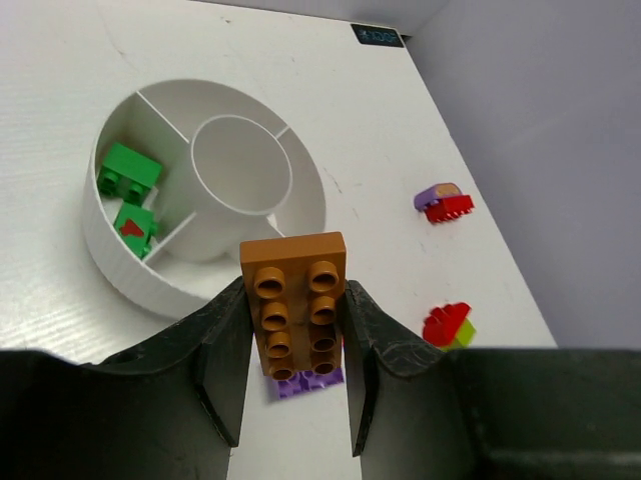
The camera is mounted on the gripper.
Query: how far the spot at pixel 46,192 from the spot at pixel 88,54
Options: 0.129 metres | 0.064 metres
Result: 0.129 metres
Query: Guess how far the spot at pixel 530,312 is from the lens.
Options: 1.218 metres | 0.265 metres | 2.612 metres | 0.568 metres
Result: 0.568 metres
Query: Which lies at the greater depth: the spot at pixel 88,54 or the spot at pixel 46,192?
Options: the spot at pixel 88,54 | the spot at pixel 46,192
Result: the spot at pixel 88,54
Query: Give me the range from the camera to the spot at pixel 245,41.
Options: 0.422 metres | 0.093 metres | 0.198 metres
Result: 0.422 metres
